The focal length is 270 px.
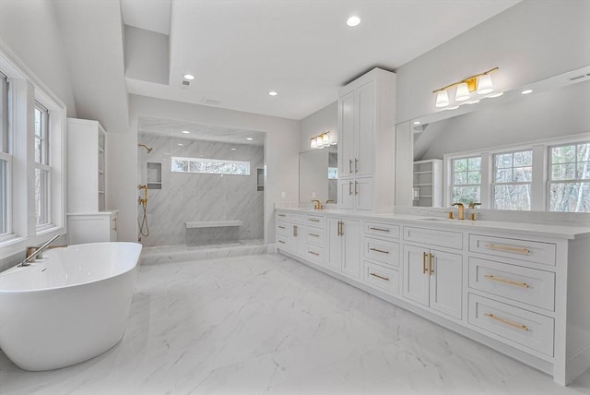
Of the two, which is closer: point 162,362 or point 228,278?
point 162,362

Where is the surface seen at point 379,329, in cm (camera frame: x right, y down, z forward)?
(71, 111, 230)

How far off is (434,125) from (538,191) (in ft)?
4.00

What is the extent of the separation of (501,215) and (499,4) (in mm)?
1814

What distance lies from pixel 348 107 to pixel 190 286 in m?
3.15

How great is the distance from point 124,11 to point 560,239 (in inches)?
185

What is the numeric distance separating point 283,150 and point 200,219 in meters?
2.66

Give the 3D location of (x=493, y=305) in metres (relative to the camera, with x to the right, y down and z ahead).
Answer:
(1.43, 0.77, 1.97)

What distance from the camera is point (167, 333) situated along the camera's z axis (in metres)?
2.21

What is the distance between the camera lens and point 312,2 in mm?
2336

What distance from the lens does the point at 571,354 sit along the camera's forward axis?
166 centimetres

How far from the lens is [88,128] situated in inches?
137

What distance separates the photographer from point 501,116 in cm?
250

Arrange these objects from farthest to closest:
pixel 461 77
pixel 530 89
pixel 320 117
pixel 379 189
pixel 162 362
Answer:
pixel 320 117, pixel 379 189, pixel 461 77, pixel 530 89, pixel 162 362

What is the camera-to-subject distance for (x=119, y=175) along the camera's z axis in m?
4.22

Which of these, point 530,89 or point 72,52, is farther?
point 72,52

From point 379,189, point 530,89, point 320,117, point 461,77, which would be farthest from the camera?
point 320,117

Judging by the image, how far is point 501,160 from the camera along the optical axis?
98.1 inches

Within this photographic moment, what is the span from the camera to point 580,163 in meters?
2.00

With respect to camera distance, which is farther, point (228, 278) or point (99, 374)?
point (228, 278)

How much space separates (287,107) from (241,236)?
3519mm

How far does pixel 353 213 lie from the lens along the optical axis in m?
3.56

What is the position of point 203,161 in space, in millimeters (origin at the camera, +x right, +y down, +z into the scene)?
(-2190, -869, 6547)
